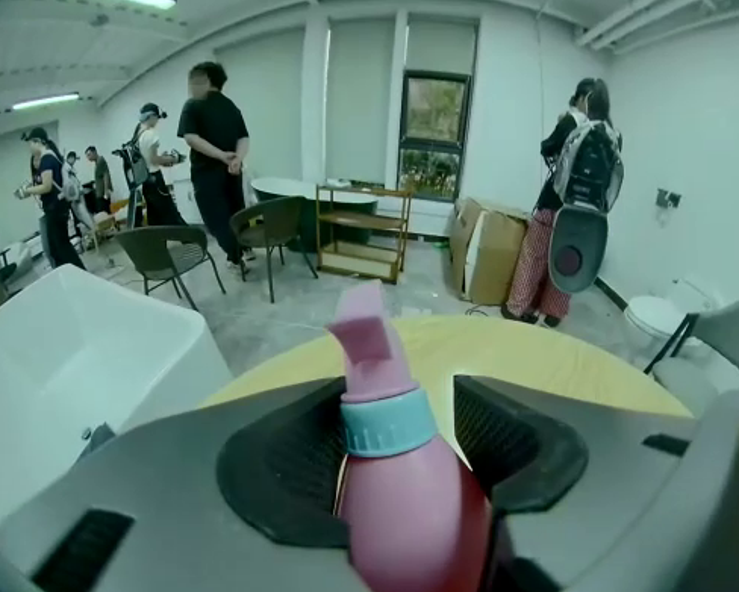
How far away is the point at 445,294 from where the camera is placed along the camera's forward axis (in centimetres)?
157.9

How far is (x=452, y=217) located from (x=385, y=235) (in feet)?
2.402

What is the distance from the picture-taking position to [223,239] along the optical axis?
1542 mm

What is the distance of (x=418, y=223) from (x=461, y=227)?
2.559 feet

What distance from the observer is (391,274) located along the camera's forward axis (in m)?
1.622

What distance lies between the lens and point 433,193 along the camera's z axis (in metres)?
2.320

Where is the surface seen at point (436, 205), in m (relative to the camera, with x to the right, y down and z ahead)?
(0.681, -0.930, 2.144)

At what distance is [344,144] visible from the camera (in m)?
2.200

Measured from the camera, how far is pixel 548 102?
4.286 ft

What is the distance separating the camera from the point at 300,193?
1.810 meters

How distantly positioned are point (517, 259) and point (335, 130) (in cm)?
225.7

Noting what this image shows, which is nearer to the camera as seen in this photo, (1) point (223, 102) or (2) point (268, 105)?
(1) point (223, 102)

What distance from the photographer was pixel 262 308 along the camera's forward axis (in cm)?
142.6

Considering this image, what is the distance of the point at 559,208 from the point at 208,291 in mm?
2314

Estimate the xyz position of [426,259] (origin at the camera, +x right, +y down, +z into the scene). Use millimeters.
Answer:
(519, -331, 2024)

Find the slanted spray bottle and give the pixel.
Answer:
(399, 507)

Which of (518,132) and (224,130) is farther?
(518,132)

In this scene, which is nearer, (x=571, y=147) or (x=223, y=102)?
(x=571, y=147)
